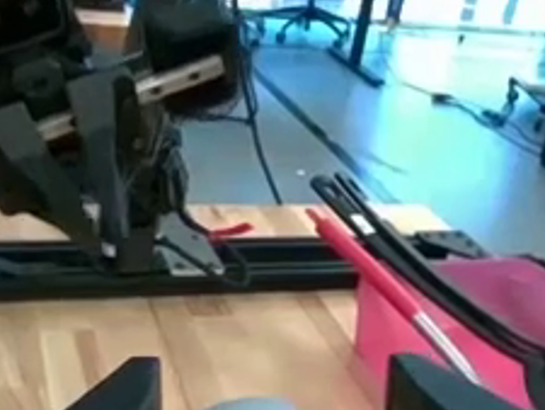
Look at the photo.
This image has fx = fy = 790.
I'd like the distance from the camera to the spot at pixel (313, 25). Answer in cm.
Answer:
524.3 cm.
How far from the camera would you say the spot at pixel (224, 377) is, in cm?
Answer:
60.8 cm.
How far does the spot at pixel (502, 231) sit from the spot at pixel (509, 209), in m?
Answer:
0.252 m.
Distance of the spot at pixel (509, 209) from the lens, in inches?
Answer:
128.8 in.
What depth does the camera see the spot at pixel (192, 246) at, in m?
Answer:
0.738 m.
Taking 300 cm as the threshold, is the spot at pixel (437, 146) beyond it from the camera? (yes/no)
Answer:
Yes.
